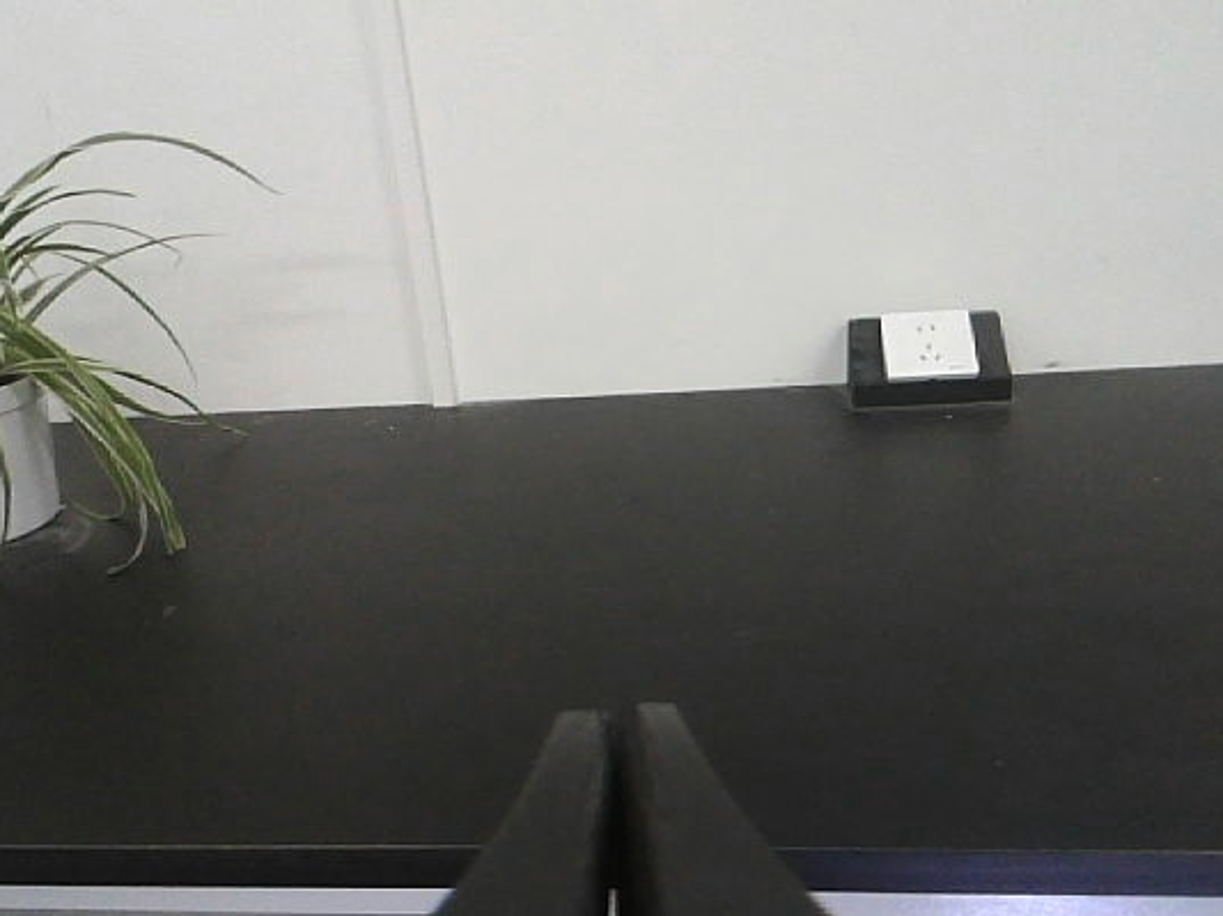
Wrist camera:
the white wall socket @ [928, 343] grip opening: 0.085 m.
